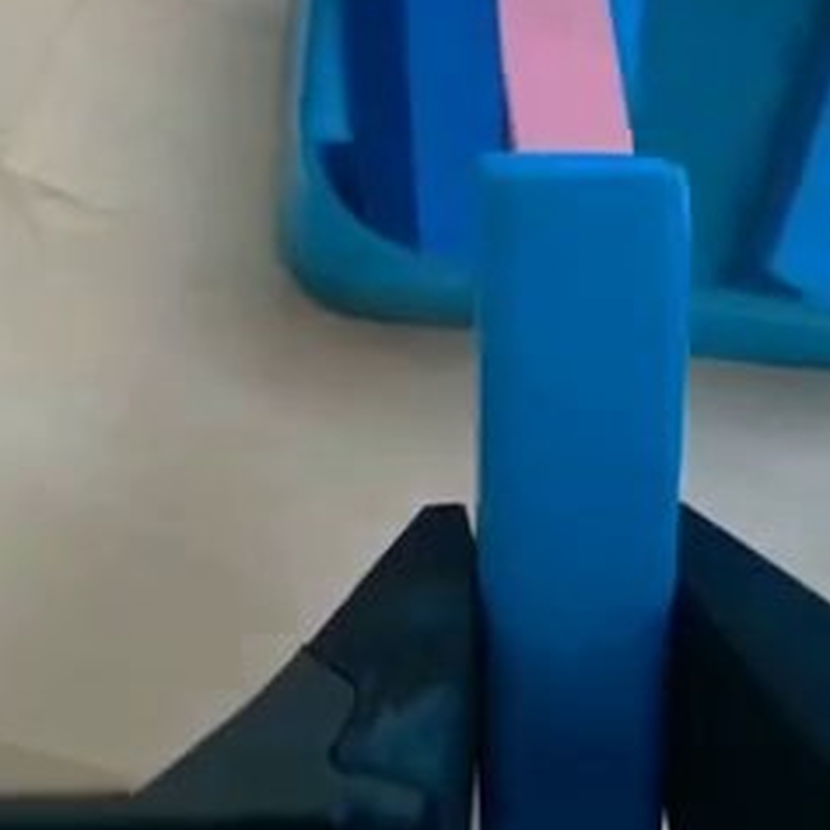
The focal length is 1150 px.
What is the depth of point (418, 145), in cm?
19.6
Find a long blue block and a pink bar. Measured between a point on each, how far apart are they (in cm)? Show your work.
Long blue block: pixel (579, 404), depth ≈ 8.3 cm
Pink bar: pixel (551, 8), depth ≈ 21.4 cm
Offset in the image plane ≈ 7.1 cm
Depth offset = 21.4 - 8.3 = 13.1 cm
Straight-line distance = sqrt(offset in the image plane^2 + depth offset^2) = sqrt(7.1^2 + 13.1^2) = 14.9 cm
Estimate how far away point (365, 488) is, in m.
0.217
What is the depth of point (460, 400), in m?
0.226
